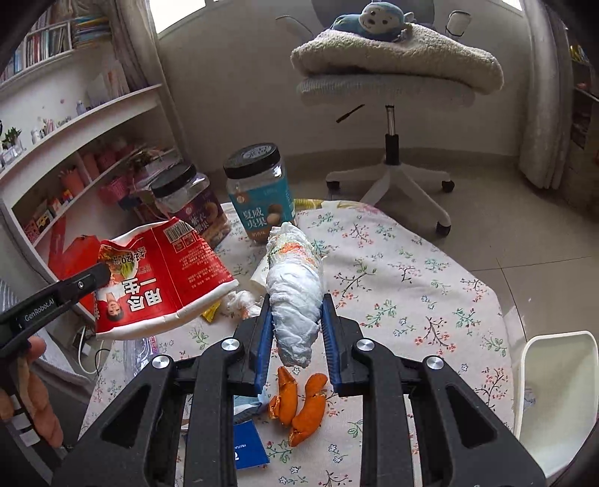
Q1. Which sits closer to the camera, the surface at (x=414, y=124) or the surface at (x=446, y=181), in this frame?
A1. The surface at (x=446, y=181)

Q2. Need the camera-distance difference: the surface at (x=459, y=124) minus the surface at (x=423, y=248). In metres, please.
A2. Roughly 0.519 m

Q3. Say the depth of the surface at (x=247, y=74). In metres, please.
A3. Roughly 0.933 m

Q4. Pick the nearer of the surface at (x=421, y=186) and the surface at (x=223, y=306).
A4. The surface at (x=223, y=306)

